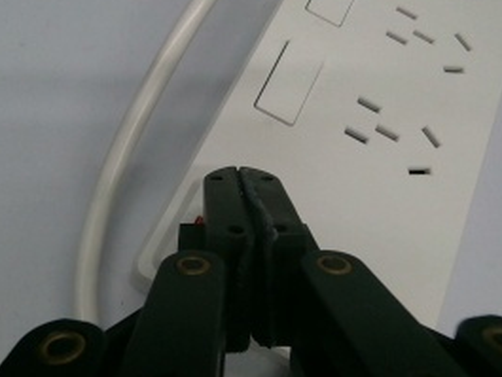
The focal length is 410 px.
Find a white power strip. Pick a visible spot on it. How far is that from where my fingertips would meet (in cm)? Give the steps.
Where the fingertips would meet: pixel (247, 206), depth ≈ 11.2 cm
White power strip: pixel (358, 108), depth ≈ 13.2 cm
Forward = object depth - fingertip depth = 13.2 - 11.2 = 2.0 cm
Right of the fingertips ≈ 3.8 cm
Down from the fingertips ≈ -3.1 cm
Total distance = sqrt(forward^2 + right^2 + down^2) = sqrt(2.0^2 + 3.8^2 + (-3.1)^2) = 5.3 cm
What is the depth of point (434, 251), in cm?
12.2
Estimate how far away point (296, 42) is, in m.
0.136
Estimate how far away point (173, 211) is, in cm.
11.4
